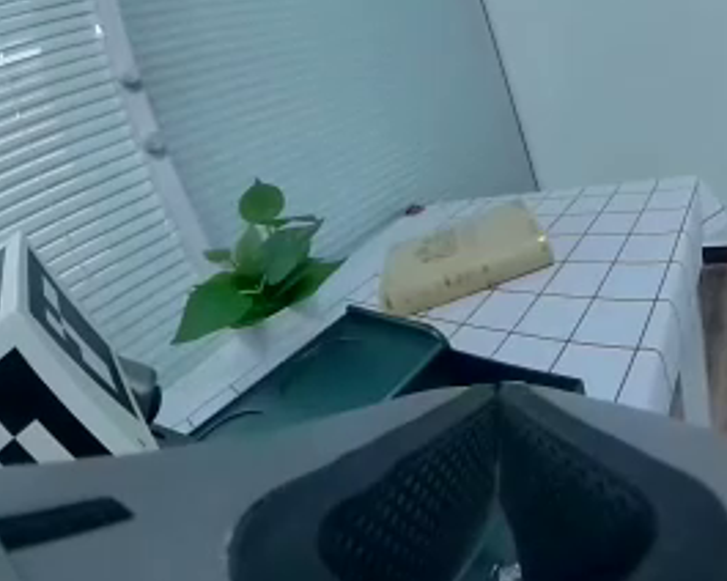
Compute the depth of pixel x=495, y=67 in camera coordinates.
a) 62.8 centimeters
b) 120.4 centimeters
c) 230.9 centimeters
b
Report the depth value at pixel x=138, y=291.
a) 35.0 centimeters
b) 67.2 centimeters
b
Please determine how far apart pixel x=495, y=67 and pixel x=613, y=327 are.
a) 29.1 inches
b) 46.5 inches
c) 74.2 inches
b
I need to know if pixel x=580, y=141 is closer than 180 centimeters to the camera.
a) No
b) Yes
b
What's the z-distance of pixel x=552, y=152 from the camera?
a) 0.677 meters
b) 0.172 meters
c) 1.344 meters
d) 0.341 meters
c
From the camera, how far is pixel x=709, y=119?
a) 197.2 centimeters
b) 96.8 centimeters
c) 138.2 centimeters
b
